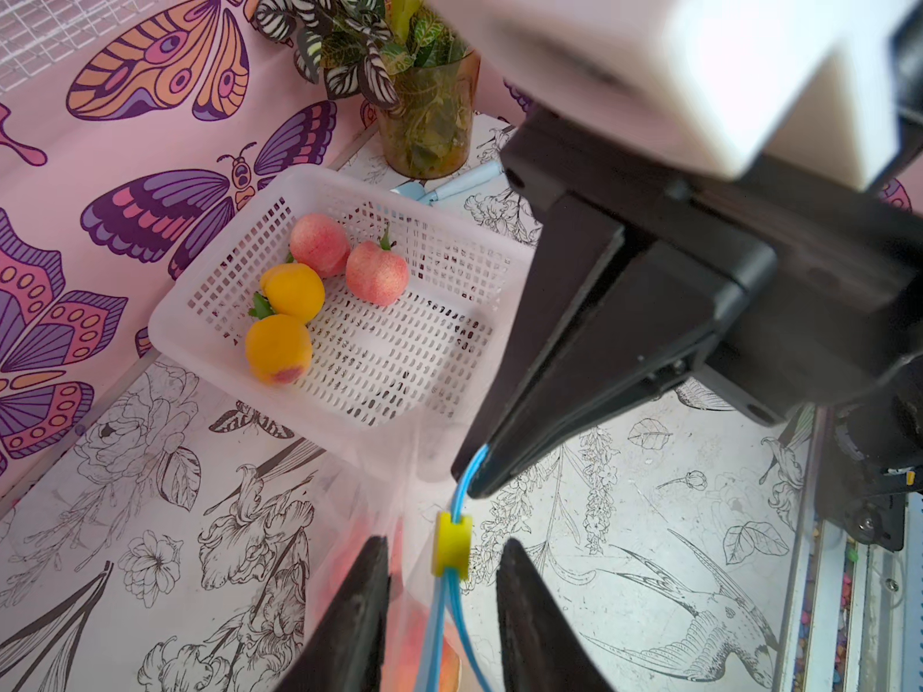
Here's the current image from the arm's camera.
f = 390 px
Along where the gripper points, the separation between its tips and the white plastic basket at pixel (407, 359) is 35 cm.
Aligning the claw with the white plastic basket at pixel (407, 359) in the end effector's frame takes 5 cm to the left and 15 cm down.
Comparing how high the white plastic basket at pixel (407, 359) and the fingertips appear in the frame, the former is higher.
